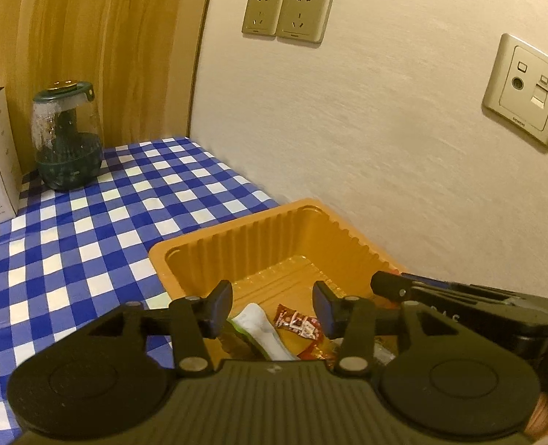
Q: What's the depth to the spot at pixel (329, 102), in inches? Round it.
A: 13 in
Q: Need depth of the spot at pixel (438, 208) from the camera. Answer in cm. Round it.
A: 26 cm
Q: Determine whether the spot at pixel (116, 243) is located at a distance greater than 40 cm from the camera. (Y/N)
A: N
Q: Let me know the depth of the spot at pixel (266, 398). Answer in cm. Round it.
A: 5 cm
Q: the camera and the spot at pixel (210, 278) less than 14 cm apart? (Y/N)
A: N
